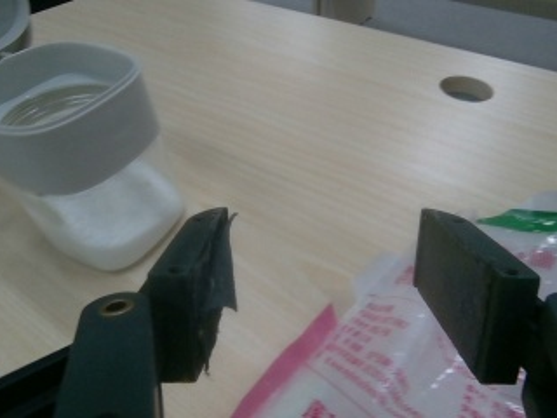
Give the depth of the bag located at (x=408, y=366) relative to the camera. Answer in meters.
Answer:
~0.137 meters
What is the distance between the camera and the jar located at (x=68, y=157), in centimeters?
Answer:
~16.7 centimeters
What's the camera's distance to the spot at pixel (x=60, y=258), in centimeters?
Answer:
~23.8 centimeters
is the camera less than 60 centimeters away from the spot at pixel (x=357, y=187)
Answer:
yes
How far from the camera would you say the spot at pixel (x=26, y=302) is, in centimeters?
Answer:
~21.7 centimeters
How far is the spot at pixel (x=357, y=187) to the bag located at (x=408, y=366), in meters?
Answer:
~0.156 meters
